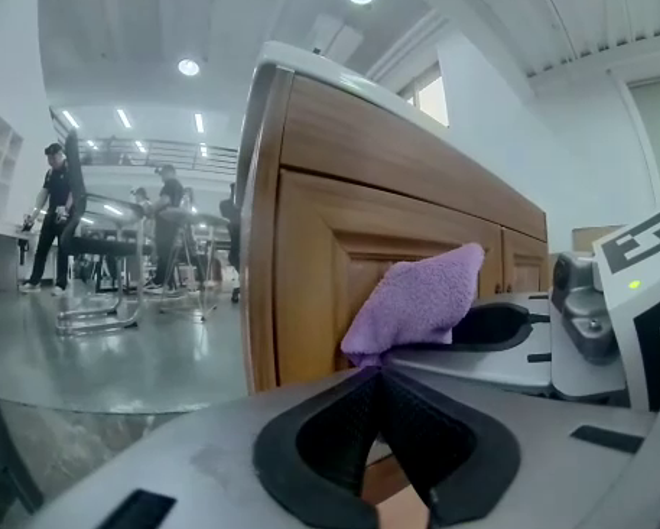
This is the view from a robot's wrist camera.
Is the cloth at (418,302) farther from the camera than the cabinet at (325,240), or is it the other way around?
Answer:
The cabinet
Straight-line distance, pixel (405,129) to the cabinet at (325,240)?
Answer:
122 millimetres
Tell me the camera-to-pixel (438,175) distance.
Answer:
175 millimetres
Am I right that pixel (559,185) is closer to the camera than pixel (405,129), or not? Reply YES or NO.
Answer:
NO
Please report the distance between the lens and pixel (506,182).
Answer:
245 millimetres
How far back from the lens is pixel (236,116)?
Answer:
5111 millimetres
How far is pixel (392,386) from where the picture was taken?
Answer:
90 millimetres
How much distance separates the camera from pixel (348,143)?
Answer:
137 millimetres
